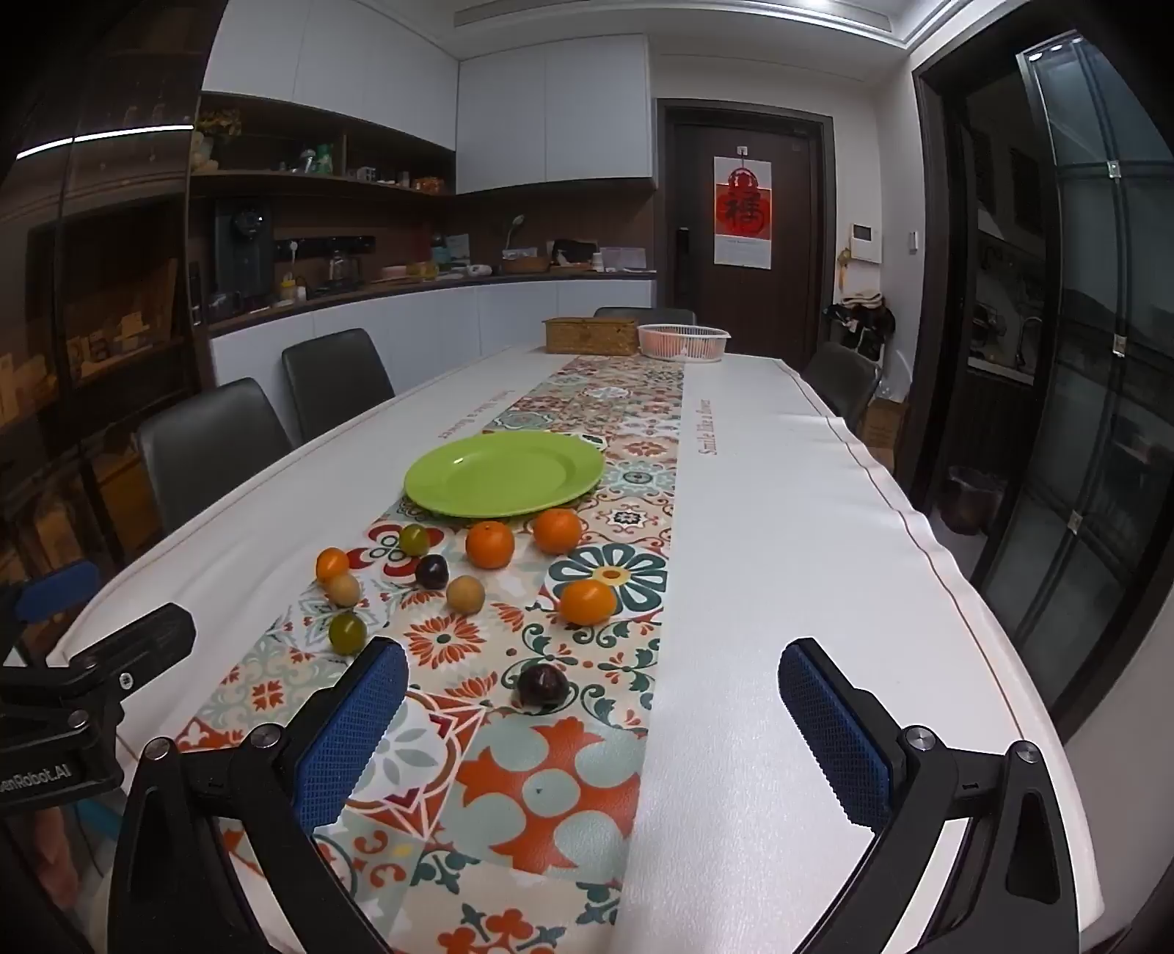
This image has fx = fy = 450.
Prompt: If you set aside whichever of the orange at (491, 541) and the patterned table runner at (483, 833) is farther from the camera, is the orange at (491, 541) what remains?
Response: no

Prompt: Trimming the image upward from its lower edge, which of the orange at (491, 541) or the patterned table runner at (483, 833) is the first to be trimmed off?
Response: the patterned table runner

